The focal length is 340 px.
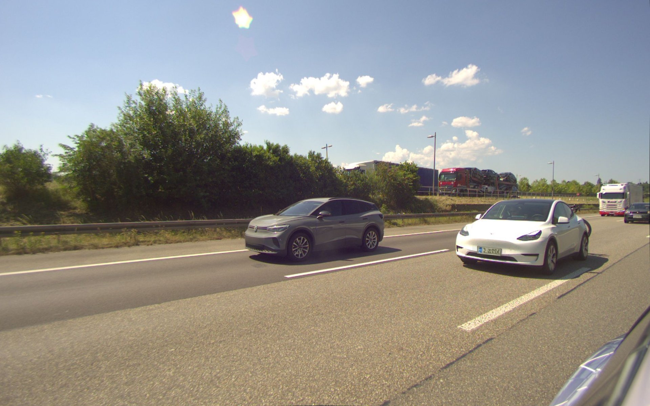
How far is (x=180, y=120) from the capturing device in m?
16.6

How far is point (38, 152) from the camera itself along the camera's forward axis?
1383 centimetres

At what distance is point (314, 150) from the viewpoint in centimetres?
2179

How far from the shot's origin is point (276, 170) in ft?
64.0

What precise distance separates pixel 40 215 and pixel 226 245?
26.1 feet

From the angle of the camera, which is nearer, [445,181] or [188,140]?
[188,140]

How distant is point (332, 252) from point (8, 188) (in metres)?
13.4

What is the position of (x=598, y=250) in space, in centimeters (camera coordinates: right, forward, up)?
(856, 1036, -152)

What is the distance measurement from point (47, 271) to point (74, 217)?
7.72m

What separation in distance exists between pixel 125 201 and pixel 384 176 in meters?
18.2

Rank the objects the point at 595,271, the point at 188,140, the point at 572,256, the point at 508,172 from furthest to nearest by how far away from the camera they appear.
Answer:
the point at 508,172 → the point at 188,140 → the point at 572,256 → the point at 595,271

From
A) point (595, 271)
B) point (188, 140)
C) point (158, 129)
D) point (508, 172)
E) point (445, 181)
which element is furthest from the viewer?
point (508, 172)

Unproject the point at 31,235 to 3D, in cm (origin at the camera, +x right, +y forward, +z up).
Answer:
(-860, 1002, -104)

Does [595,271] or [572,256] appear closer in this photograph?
[595,271]

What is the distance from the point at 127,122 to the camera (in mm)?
14587

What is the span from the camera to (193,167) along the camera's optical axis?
16.0m

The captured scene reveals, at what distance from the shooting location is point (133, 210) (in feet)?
49.5

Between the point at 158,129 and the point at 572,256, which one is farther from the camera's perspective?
the point at 158,129

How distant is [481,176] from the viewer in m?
43.7

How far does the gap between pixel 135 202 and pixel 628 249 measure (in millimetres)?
19003

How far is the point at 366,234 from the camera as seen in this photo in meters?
10.1

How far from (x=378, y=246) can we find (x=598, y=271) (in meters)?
5.29

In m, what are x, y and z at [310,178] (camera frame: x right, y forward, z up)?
(-0.63, 21.38, 1.25)
